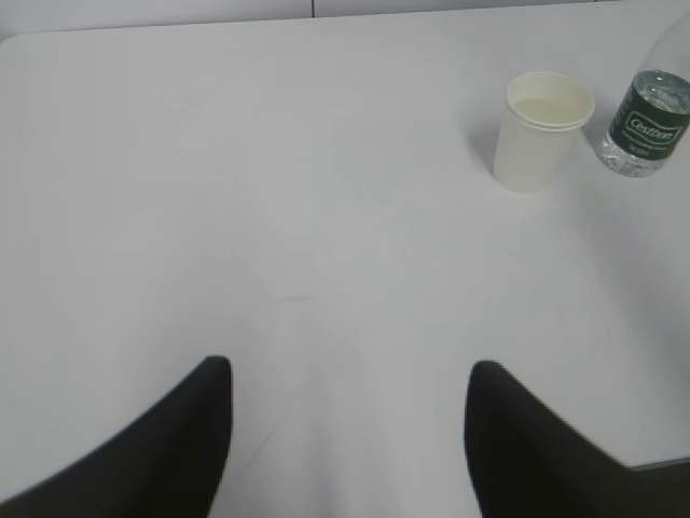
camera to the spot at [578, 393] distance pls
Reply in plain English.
Roughly 0.363 m from the viewpoint.
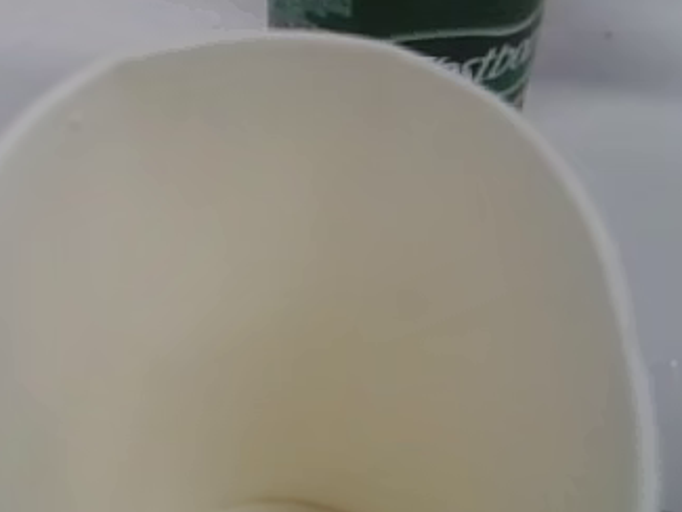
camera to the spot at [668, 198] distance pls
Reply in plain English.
Roughly 0.271 m from the viewpoint.
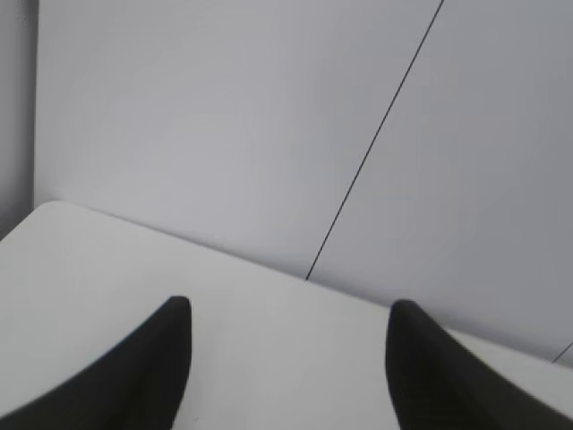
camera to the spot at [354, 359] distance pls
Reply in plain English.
Roughly 0.554 m from the viewpoint.
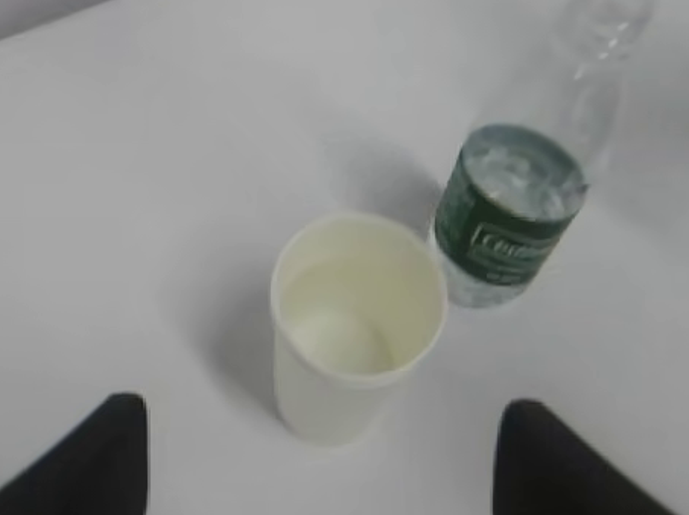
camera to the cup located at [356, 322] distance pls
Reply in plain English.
Roughly 0.358 m from the viewpoint.
